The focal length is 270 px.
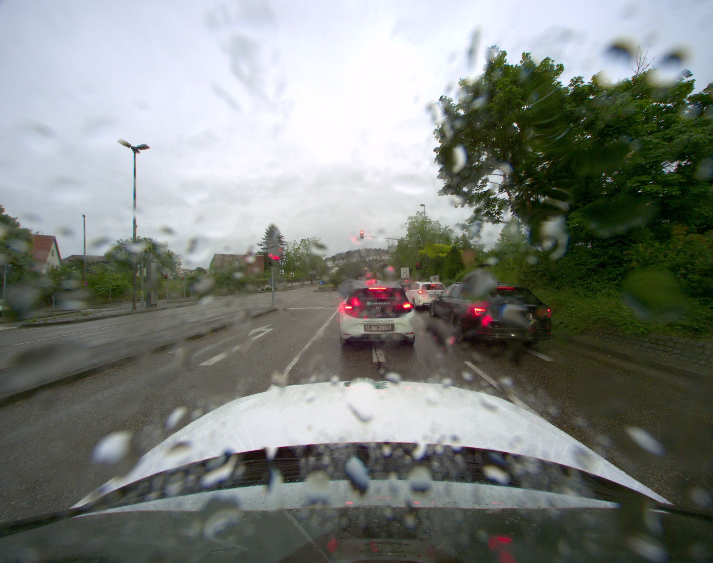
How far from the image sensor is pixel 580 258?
8904mm

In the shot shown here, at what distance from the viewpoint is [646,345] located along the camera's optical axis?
213 inches

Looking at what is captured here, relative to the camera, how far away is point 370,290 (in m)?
5.95

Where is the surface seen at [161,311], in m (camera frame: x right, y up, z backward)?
(-12.40, -1.91, -16.57)

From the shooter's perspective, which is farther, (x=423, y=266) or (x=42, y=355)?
(x=423, y=266)

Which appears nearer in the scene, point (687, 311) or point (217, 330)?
point (687, 311)

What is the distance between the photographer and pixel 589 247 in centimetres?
847

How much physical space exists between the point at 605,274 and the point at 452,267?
678 inches

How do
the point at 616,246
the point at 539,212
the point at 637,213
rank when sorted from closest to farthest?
1. the point at 637,213
2. the point at 616,246
3. the point at 539,212

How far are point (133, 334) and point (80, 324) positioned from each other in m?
5.89

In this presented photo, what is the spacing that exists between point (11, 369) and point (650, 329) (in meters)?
12.0

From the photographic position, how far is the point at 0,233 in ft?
88.0

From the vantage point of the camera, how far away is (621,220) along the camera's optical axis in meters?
7.91

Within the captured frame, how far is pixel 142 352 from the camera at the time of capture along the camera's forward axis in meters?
5.52

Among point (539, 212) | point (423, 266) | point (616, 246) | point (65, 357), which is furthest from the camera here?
point (423, 266)

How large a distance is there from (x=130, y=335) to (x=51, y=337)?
9.01ft

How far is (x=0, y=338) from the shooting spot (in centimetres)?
850

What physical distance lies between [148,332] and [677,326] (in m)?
13.9

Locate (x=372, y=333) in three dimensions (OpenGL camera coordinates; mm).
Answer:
(230, -1133, -5776)

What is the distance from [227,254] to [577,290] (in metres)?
80.7

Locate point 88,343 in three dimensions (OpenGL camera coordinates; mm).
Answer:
(-7175, -1658, -7004)

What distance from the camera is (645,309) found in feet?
19.8
